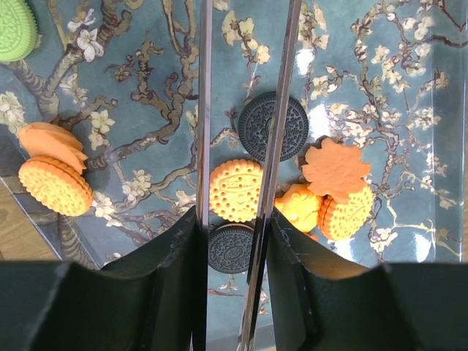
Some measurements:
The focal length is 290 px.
Input: left or right: the blue blossom-patterned tray at <110, 74> position relative to gripper in the image?
Output: left
Input: Relative to the black cookie at <229, 243>, is the blue blossom-patterned tray at <110, 74> on the left or the right in the image?
Output: left
Input: To reach the blue blossom-patterned tray at <110, 74>, does the round orange cookie at <236, 179> need to go left or right, judging by the image?
Output: left
Input: Relative to the photo, should the black cookie at <229, 243> be pushed down or up so it arrives at the blue blossom-patterned tray at <110, 74>?
Output: up
